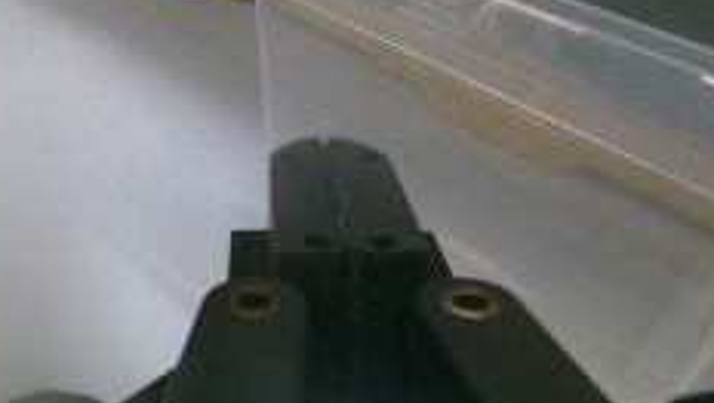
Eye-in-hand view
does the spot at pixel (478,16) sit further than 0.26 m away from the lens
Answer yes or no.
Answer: no
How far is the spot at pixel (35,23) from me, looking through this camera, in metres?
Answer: 0.280 m
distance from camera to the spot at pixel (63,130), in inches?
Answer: 9.1 in
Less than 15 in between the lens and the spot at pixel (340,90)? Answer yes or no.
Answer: yes
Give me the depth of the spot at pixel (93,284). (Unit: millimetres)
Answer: 185 mm
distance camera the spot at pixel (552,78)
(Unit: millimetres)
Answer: 107 mm
